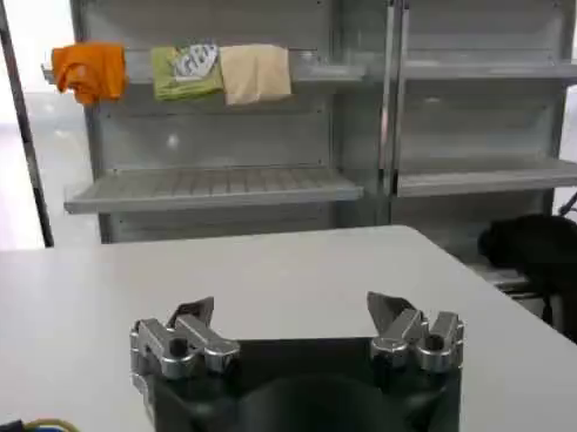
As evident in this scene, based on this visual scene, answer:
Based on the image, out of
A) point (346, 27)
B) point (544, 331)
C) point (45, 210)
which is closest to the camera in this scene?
point (544, 331)

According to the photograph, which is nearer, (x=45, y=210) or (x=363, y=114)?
(x=45, y=210)

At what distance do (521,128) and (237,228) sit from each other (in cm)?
127.7

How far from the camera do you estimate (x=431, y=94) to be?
5.157 feet

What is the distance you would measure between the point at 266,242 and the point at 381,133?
0.622 meters

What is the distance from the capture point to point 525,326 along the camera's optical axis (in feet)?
1.303

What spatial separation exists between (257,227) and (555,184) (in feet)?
3.576

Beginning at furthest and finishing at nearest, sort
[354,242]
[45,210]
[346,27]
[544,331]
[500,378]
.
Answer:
1. [346,27]
2. [45,210]
3. [354,242]
4. [544,331]
5. [500,378]

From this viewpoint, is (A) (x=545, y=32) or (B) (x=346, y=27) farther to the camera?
(A) (x=545, y=32)

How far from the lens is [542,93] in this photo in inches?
64.59

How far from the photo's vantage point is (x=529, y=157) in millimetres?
1689

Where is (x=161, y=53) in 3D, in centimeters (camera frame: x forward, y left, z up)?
(106.9, 34.9, 44.6)

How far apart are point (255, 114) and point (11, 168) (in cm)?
109.9

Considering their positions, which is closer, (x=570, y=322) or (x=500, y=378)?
(x=500, y=378)

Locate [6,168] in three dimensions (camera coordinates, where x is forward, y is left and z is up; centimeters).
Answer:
(165.6, 121.9, 20.5)

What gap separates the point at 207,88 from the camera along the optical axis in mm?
1082

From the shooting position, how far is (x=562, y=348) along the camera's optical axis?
364mm

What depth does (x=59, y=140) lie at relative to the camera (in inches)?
63.98

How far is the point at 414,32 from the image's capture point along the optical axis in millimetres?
1510

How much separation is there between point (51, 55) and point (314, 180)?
2.791 ft

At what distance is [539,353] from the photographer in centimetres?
35.6

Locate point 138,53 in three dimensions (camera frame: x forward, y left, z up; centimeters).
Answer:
(111.5, 43.2, 46.6)

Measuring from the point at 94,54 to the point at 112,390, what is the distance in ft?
3.249
